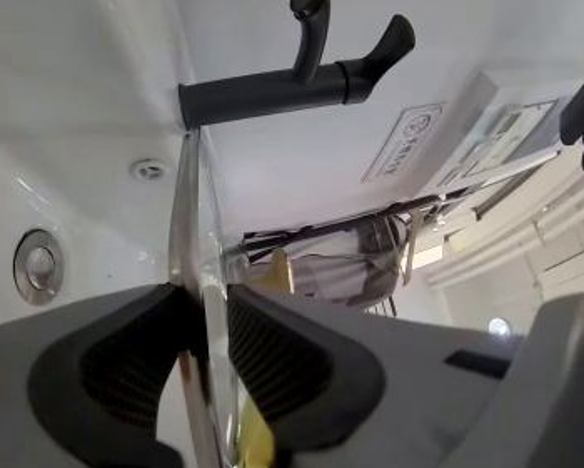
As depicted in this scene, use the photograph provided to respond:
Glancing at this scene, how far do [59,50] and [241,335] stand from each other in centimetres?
15.4

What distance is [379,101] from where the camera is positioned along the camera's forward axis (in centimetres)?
41.1

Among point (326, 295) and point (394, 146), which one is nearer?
point (394, 146)

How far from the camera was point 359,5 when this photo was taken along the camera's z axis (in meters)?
0.234

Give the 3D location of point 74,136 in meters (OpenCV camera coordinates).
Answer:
(-0.131, -0.054, 0.107)

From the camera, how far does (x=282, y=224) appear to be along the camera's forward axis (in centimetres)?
77.5

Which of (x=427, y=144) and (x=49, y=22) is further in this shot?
(x=427, y=144)

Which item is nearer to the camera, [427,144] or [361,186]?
[427,144]

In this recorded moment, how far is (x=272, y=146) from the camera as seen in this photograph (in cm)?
43.1

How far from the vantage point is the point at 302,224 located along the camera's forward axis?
0.821 metres

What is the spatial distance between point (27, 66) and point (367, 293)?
112.6 cm

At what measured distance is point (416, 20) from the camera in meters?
0.276

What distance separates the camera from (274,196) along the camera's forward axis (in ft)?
1.980

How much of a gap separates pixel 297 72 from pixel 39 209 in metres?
0.246

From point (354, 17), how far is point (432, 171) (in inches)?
20.77

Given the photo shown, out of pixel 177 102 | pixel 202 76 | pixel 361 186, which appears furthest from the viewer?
pixel 361 186

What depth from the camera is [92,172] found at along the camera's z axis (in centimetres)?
14.2

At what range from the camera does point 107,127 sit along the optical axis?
0.114 metres

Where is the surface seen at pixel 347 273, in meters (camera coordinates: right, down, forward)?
(0.213, 0.150, 1.035)

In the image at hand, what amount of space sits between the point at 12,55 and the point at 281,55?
0.281m

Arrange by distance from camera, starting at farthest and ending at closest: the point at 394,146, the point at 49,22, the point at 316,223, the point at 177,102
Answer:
the point at 316,223 → the point at 394,146 → the point at 177,102 → the point at 49,22

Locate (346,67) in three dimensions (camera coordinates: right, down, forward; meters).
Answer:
(0.060, -0.147, 0.208)

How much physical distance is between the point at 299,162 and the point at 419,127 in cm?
28.3
